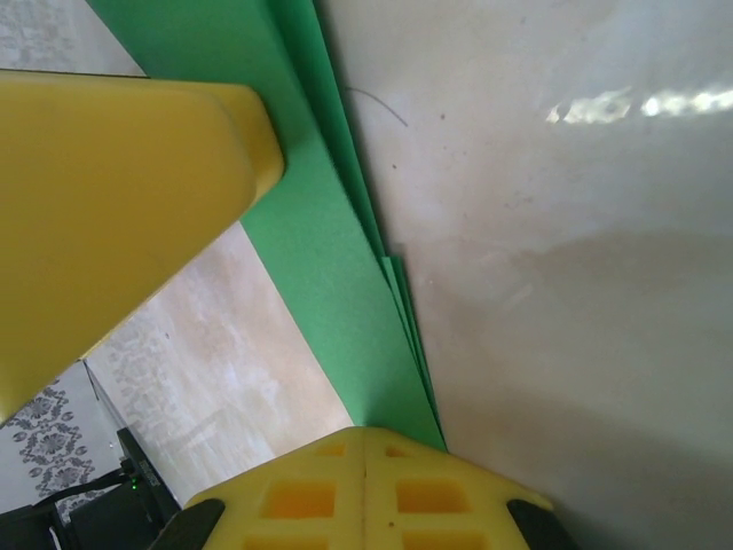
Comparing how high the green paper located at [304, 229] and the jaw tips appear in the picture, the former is higher.
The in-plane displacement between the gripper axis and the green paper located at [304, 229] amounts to 0.012 metres to the left and 0.045 metres up.
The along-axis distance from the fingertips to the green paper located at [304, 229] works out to 0.008 metres.
